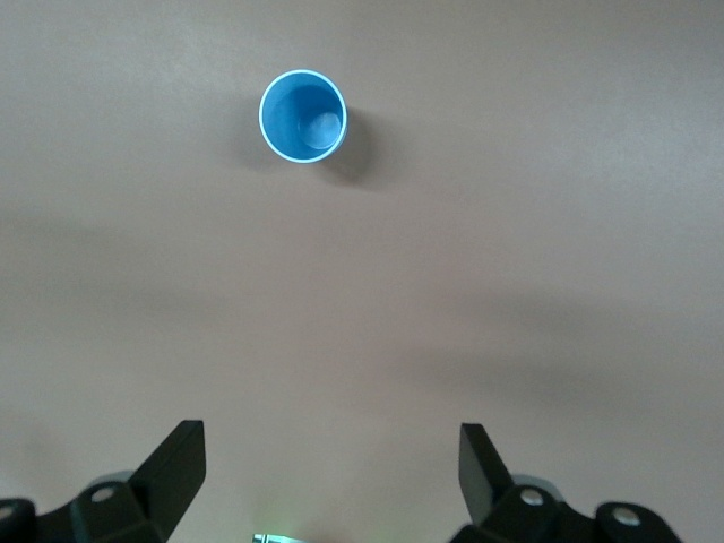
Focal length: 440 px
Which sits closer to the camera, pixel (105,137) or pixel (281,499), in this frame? pixel (105,137)
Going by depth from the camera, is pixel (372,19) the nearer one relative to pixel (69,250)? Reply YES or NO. YES.
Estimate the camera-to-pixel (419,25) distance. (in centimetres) 46.1
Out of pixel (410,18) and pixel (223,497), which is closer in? pixel (410,18)
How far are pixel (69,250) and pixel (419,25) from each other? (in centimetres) 49.0
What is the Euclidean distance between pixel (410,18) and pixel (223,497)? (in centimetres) 65.6
